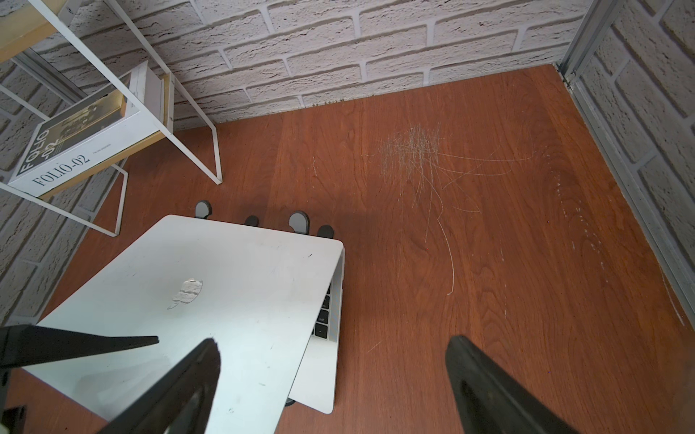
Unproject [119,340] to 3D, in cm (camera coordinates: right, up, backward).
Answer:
(-18.1, -10.0, -20.4)

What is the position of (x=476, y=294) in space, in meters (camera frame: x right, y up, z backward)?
(0.203, -0.111, -0.351)

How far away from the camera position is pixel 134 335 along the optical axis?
0.22 meters

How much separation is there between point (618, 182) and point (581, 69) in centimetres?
23.6

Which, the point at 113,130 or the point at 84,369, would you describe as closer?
the point at 84,369

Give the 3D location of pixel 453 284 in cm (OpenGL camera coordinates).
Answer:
(17.7, -10.1, -36.5)

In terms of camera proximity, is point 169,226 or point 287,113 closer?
point 169,226

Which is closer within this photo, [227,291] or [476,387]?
[476,387]

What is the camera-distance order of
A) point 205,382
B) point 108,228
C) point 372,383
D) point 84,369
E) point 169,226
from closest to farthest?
point 205,382
point 84,369
point 372,383
point 169,226
point 108,228

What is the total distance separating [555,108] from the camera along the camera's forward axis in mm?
460

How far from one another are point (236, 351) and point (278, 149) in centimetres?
46.6

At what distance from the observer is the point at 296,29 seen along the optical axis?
511mm

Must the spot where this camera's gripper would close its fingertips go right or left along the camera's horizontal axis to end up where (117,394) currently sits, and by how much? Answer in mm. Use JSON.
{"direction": "left", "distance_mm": 182}

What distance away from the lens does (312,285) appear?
26.1 cm

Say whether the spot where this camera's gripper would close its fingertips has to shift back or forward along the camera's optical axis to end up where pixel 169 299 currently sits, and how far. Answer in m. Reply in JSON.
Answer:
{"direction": "forward", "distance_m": 0.177}

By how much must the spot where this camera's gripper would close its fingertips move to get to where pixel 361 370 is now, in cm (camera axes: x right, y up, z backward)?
(3.6, -15.8, -25.0)

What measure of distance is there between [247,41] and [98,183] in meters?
0.62

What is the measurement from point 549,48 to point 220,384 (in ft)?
2.47

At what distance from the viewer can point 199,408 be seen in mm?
78

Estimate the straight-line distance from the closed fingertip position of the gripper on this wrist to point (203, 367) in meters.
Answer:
0.05

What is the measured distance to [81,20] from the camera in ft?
1.78

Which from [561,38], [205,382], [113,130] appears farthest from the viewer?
[561,38]

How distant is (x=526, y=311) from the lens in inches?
12.92

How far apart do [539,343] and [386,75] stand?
546 mm

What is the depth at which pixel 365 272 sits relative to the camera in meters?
0.41

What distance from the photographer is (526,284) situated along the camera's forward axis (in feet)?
1.12

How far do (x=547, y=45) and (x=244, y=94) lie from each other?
68.9 cm
